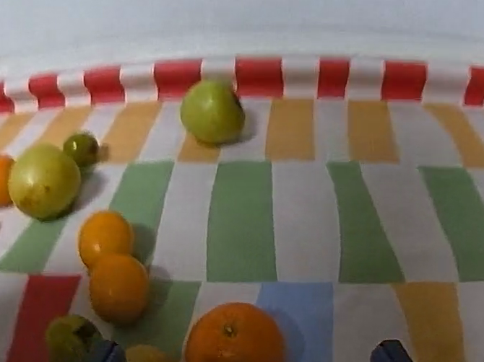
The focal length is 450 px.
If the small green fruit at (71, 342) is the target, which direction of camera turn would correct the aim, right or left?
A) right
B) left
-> B) left
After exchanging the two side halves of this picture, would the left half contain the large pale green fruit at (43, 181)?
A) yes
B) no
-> B) no
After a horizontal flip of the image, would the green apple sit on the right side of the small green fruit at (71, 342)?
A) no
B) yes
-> A) no
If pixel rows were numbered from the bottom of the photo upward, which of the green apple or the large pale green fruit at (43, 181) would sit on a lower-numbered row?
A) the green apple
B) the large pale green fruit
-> B) the large pale green fruit
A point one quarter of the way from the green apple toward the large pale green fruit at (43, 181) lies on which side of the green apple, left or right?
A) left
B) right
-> A) left
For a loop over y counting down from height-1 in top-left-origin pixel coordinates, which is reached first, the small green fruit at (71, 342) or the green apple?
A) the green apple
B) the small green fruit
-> B) the small green fruit
